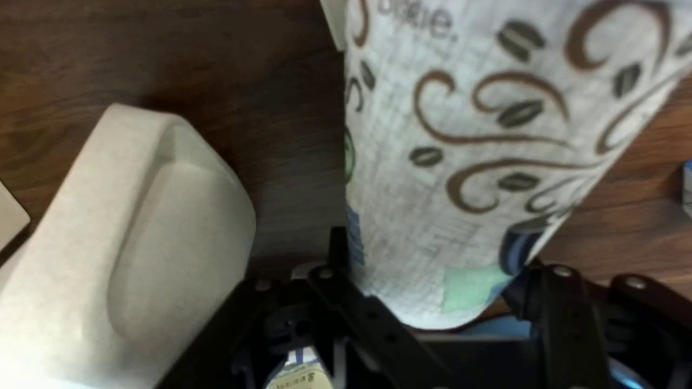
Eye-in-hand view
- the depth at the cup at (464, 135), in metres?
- Its depth is about 0.078 metres.
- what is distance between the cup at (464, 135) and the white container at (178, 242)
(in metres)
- It comes to 0.104 metres.
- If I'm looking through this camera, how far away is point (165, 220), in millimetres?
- 137 millimetres from the camera.
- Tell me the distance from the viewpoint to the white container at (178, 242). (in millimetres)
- About 136 millimetres from the camera.
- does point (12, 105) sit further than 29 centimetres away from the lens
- no
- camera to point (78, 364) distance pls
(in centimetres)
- Somewhere near 9.7 centimetres.
